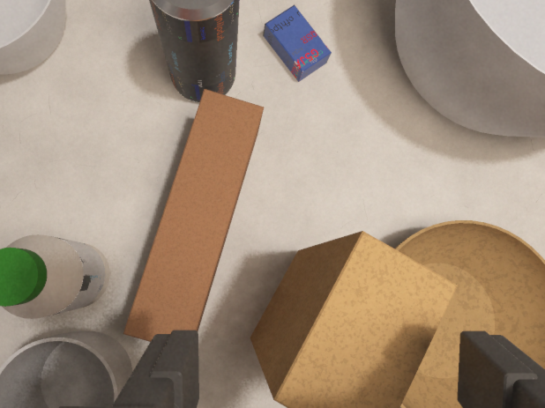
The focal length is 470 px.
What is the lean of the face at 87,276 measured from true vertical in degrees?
0 deg
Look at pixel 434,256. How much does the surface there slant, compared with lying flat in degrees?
46 deg
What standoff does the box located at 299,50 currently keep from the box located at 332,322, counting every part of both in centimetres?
14 cm
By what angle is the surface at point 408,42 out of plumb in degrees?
14 deg
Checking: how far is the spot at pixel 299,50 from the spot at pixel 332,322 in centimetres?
25 cm
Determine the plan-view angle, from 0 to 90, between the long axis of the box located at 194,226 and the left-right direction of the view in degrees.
74 deg
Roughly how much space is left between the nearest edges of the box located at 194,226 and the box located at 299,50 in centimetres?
6 cm
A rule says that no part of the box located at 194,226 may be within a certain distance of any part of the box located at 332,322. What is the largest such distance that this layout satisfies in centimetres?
4 cm
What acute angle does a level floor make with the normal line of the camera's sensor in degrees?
80 deg
